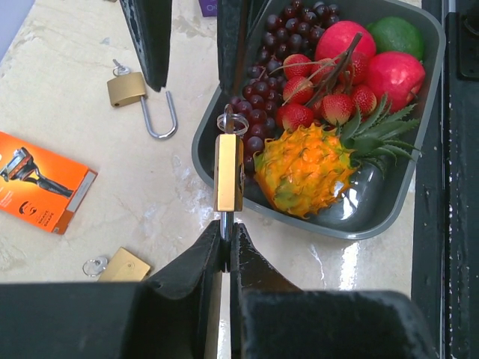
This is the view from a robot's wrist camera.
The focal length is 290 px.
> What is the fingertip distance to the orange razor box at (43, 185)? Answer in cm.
37.2 centimetres.
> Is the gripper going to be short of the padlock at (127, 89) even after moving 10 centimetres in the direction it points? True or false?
True.
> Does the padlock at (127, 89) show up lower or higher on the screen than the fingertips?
Higher.
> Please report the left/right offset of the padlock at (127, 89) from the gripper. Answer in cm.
Left: 17.1 centimetres.
